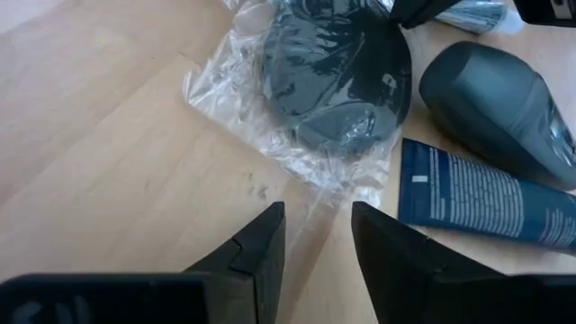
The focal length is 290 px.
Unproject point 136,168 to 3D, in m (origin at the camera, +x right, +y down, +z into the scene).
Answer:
(-0.052, 0.002, 0.097)

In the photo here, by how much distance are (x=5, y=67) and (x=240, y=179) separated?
3.39 inches

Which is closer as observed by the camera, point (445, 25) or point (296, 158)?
point (296, 158)

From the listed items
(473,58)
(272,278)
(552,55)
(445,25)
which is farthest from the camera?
(552,55)

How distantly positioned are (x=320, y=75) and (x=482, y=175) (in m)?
0.088

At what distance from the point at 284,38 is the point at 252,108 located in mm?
35

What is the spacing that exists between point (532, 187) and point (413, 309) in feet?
0.372

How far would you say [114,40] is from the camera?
114 mm

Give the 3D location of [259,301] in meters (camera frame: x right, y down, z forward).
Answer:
(-0.007, 0.029, 0.063)

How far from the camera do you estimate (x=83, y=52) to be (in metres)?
0.108

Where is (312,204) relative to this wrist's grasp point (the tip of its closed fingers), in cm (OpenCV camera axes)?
(-0.2, -0.3, 0.6)

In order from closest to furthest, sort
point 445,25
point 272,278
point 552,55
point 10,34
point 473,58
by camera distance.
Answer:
point 272,278 → point 10,34 → point 473,58 → point 445,25 → point 552,55

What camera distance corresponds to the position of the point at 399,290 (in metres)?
0.070

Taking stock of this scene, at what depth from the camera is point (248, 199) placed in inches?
4.21

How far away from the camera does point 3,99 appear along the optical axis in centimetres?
9.2

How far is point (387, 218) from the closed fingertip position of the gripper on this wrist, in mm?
28

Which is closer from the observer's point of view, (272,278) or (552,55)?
(272,278)

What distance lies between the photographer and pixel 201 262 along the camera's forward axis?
0.063 m

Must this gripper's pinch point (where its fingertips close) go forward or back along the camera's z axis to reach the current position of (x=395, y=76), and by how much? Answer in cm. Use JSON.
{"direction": "forward", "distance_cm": 3.0}

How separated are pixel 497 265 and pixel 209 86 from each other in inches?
6.04

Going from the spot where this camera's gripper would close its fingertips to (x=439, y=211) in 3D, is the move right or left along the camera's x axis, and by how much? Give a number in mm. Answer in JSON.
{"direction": "right", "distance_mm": 54}

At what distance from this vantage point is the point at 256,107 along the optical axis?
121 mm

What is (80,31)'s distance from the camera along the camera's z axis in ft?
0.363

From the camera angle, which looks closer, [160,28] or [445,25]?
[160,28]

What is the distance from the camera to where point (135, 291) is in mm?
35

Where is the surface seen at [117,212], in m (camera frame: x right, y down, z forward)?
(-0.054, 0.015, 0.090)

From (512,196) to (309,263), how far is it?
0.098m
